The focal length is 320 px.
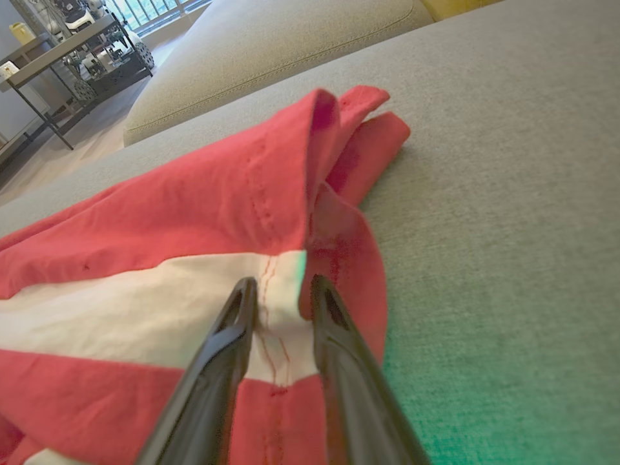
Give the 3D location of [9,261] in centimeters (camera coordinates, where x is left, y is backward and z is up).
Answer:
(15.7, -14.8, -1.4)

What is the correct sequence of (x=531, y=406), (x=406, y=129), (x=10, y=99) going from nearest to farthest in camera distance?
(x=531, y=406) → (x=406, y=129) → (x=10, y=99)

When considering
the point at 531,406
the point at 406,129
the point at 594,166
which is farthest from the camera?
the point at 406,129

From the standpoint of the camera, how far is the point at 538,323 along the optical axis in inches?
3.96

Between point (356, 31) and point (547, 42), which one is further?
point (356, 31)

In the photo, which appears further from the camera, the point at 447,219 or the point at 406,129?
the point at 406,129

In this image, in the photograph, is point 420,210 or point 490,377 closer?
point 490,377

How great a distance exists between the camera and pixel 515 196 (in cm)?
13.2

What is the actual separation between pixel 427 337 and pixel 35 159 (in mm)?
2826

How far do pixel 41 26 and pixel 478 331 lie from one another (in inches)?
153.22

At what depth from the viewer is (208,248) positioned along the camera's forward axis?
111 millimetres

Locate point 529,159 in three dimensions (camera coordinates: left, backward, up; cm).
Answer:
(-9.1, -14.3, 3.0)

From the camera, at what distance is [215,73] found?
1.735 feet

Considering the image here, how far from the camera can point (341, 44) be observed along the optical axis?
0.488 meters

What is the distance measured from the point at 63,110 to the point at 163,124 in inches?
110.78

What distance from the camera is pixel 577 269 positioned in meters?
0.108

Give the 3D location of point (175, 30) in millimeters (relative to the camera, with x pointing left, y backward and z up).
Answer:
(1412, -3357, 2125)

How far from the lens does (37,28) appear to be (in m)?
2.584

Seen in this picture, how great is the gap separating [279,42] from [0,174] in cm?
278.0

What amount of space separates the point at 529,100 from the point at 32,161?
2.853m

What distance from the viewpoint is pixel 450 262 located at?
121 mm

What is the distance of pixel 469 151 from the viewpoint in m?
0.156

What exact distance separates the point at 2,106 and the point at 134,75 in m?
0.929
